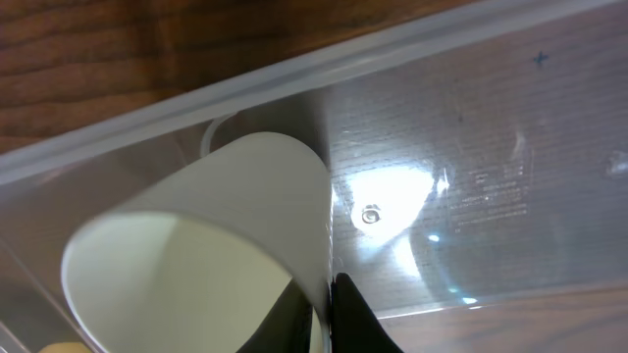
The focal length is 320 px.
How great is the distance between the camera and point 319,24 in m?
0.130

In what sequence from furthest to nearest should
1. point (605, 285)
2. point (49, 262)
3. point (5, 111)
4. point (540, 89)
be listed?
point (49, 262) > point (605, 285) > point (5, 111) > point (540, 89)

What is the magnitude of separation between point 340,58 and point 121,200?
0.469 ft

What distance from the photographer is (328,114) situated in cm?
14.7

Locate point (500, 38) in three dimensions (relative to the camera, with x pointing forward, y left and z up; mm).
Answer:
(127, -74, 56)

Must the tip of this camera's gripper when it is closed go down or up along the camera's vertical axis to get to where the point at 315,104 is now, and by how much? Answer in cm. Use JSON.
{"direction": "up", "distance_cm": 6.7}

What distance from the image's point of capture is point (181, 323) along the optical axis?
107 millimetres

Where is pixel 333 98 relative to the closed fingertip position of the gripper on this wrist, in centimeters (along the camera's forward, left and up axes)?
(4.8, -0.8, 6.9)

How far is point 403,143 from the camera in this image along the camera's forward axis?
0.150 metres

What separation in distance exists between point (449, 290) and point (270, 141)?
142 millimetres

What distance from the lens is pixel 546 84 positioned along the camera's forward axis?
0.439 feet

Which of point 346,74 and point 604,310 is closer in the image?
point 346,74

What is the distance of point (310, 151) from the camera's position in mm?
153

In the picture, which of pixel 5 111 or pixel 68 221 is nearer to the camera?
pixel 5 111

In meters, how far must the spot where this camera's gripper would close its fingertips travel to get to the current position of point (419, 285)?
0.120

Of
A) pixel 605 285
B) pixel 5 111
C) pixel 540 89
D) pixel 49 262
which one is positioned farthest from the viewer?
pixel 49 262

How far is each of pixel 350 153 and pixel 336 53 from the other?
0.046 m

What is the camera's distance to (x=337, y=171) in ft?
0.523

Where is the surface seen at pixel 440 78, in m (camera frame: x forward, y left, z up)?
(0.136, -0.053, 0.042)

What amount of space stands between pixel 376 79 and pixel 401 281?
12.1cm

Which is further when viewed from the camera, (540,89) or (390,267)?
(390,267)

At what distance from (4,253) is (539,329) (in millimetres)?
349

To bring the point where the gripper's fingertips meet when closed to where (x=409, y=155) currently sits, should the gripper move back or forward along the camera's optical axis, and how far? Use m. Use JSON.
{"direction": "forward", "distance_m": 0.058}

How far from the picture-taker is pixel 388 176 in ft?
0.521

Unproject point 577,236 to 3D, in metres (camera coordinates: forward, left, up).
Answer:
(0.168, -0.139, -0.032)

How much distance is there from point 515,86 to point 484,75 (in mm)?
15

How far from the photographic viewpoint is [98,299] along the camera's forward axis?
0.090 meters
